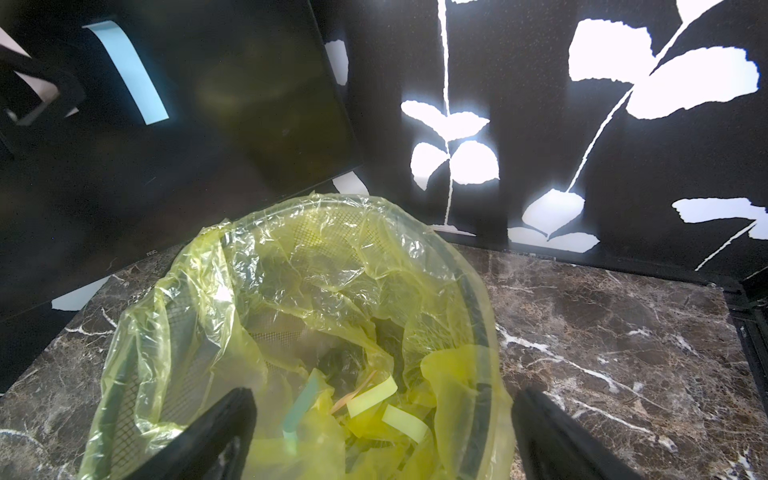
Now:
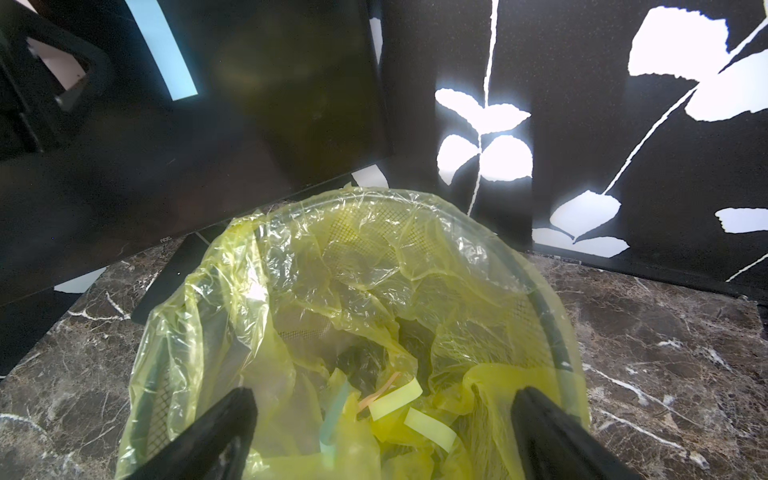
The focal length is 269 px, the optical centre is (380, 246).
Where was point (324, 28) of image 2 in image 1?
[282, 53]
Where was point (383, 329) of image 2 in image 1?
[357, 328]
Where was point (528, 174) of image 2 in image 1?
[496, 176]
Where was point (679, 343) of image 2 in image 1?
[648, 332]
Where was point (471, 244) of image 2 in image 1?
[411, 239]
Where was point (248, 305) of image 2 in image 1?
[216, 306]
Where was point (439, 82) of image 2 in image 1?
[404, 95]
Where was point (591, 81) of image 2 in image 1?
[539, 87]
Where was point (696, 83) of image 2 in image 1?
[631, 85]
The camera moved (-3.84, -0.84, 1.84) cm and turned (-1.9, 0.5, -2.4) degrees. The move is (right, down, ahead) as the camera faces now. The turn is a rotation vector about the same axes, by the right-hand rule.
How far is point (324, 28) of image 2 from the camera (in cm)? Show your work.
Same point in image 1: (282, 53)
Lens distortion: small, but non-square pixels can throw off triangulation
Estimated depth ≈ 22.5 cm
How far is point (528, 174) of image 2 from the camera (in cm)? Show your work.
Same point in image 1: (496, 176)
Lens distortion: small
Without the rotation = (496, 176) rotated by (1.9, -0.5, 2.4) degrees = (497, 172)
Shift in x = 497 - 528 = -31 px
Pixels from centre = 497 - 380 = 117 px
Depth = (focal length · move right - pixels from centre · move ahead) / shift = (269 · (-3.84) - 117 · 1.84) / (-31) = (-1032.96 - 215.28) / (-31) = -1248.24 / (-31) = 40.3 cm
